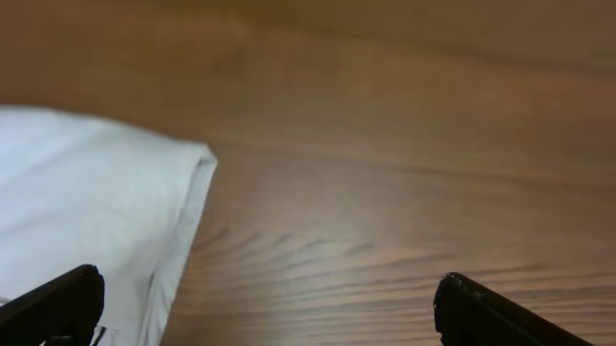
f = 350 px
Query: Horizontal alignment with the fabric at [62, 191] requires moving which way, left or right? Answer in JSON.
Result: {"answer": "left"}
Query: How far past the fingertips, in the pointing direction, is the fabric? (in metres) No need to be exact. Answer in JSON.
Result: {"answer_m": 0.18}
